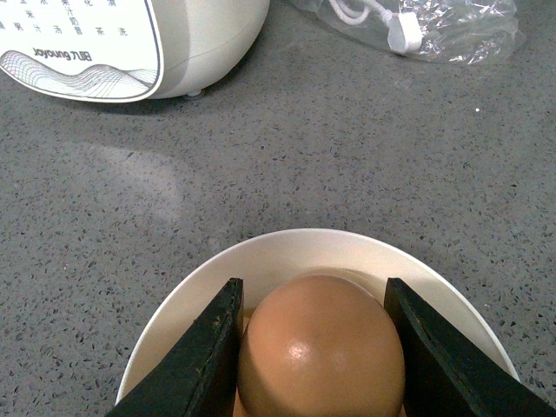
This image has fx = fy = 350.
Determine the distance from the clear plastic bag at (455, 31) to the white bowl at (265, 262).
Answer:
276 mm.
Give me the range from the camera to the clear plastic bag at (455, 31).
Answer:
286 mm.
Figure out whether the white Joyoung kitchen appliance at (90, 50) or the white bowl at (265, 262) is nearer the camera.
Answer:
The white bowl.
